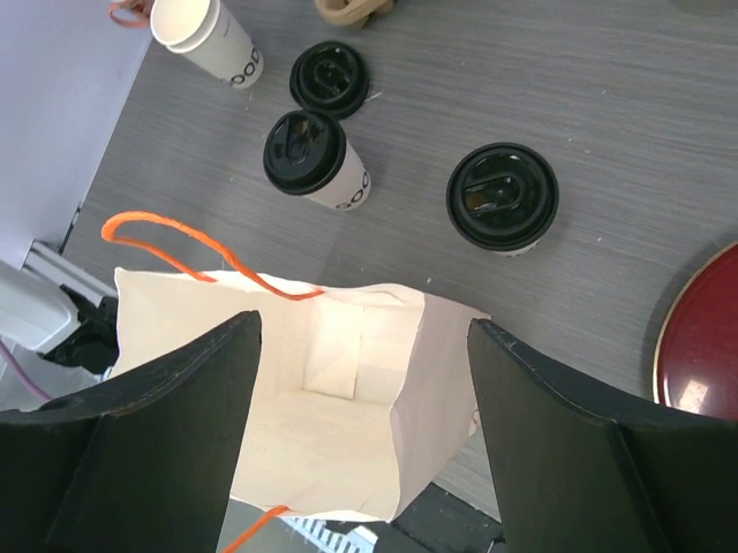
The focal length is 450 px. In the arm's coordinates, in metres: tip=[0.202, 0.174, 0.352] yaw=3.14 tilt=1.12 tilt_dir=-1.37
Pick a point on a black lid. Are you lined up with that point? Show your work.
Black lid: at (503, 189)
Spot straight below the gripper: (429, 344)
Offset right in the picture ≈ 0.029 m
Offset up in the picture ≈ 0.128 m
Picture right, in the arm's axes = (cos(yaw), sin(yaw)) = (cos(3.14), sin(3.14)) = (-1.000, 0.002)
Picture up, in the arm's axes = (-sin(yaw), cos(yaw)) = (-0.002, -1.000)
Move = offset right × picture right + offset up × picture up = 0.029 × (-1.000, 0.002) + 0.128 × (-0.002, -1.000) = (-0.029, -0.128) m
New position = tip + move = (0.202, 0.174) + (-0.029, -0.128) = (0.173, 0.046) m
Distance to move = √((-0.029)² + (-0.128)²) = 0.131 m
Lined up (within 0.02 m)? 0.131 ≥ 0.02, so no
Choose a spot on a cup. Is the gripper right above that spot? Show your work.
Cup: at (311, 161)
Spot straight below the gripper: (429, 344)
Offset right in the picture ≈ -0.143 m
Offset up in the picture ≈ 0.181 m
Picture right, in the arm's axes = (cos(yaw), sin(yaw)) = (cos(3.14), sin(3.14)) = (-1.000, 0.002)
Picture up, in the arm's axes = (-sin(yaw), cos(yaw)) = (-0.002, -1.000)
Move = offset right × picture right + offset up × picture up = -0.143 × (-1.000, 0.002) + 0.181 × (-0.002, -1.000) = (0.143, -0.181) m
New position = tip + move = (0.202, 0.174) + (0.143, -0.181) = (0.345, -0.007) m
Distance to move = √(0.143² + (-0.181)²) = 0.231 m
Lined up (within 0.02 m)? 0.231 ≥ 0.02, so no
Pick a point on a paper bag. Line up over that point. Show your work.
Paper bag: at (364, 400)
Spot straight below the gripper: (429, 344)
Offset right in the picture ≈ -0.142 m
Offset up in the picture ≈ -0.045 m
Picture right, in the arm's axes = (cos(yaw), sin(yaw)) = (cos(3.14), sin(3.14)) = (-1.000, 0.002)
Picture up, in the arm's axes = (-sin(yaw), cos(yaw)) = (-0.002, -1.000)
Move = offset right × picture right + offset up × picture up = -0.142 × (-1.000, 0.002) + (-0.045) × (-0.002, -1.000) = (0.142, 0.045) m
New position = tip + move = (0.202, 0.174) + (0.142, 0.045) = (0.344, 0.219) m
Distance to move = √(0.142² + 0.045²) = 0.149 m
Lined up to begin with (within 0.02 m)? 0.149 ≥ 0.02, so no
